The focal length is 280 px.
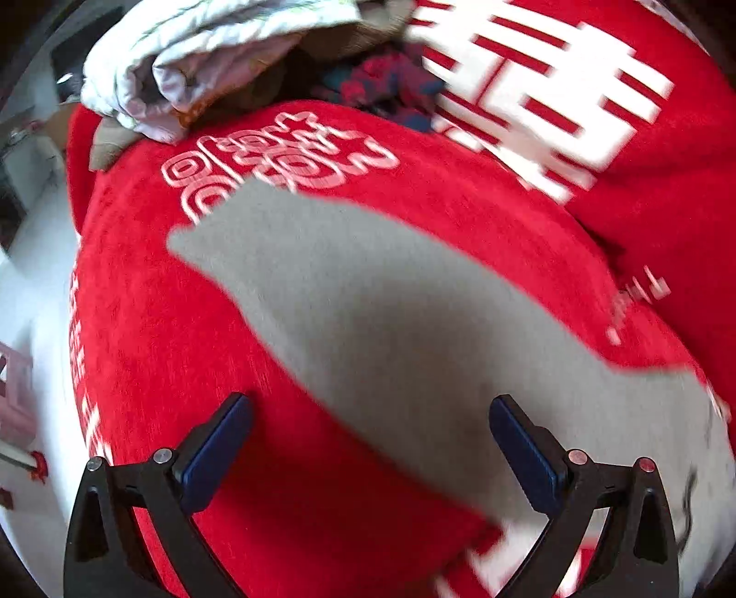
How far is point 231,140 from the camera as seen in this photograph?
0.706ft

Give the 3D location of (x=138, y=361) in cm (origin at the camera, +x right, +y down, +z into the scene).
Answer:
(-11.5, 2.4, 10.5)

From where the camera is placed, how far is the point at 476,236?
0.572 feet

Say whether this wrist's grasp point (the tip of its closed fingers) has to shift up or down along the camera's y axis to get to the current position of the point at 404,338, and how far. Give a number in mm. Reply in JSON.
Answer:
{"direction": "up", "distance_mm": 24}

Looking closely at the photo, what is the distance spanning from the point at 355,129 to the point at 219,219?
15.8cm

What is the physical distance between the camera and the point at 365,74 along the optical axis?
0.843 feet

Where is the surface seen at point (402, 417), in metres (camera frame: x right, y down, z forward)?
(0.013, 0.042, 0.110)

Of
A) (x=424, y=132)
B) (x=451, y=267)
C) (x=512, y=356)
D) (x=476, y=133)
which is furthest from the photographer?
(x=476, y=133)

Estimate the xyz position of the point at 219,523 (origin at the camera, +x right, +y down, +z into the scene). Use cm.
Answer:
(-5.9, 8.2, 7.7)

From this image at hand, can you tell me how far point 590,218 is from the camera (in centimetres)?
23.2

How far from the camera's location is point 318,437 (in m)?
0.10

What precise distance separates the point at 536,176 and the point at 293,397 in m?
0.34

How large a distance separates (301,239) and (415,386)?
0.10m

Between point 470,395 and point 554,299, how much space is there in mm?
106

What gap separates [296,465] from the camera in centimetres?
9.5

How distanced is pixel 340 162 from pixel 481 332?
6.44 inches

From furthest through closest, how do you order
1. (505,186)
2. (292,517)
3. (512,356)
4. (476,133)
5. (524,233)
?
(476,133) > (505,186) > (524,233) > (512,356) > (292,517)

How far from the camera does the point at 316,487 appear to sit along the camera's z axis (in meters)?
0.09

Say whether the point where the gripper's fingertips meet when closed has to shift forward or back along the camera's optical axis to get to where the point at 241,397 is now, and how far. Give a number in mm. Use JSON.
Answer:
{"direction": "back", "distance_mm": 34}

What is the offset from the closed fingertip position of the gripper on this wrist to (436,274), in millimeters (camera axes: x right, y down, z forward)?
(35, -56, 17)

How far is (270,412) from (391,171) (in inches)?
7.20

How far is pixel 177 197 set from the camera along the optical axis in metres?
0.17

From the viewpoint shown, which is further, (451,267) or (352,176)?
(352,176)

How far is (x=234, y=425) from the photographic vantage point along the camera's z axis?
0.09 meters

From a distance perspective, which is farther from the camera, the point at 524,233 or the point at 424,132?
the point at 424,132

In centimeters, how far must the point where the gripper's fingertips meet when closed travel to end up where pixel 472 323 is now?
6.0

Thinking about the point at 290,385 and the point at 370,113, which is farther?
the point at 370,113
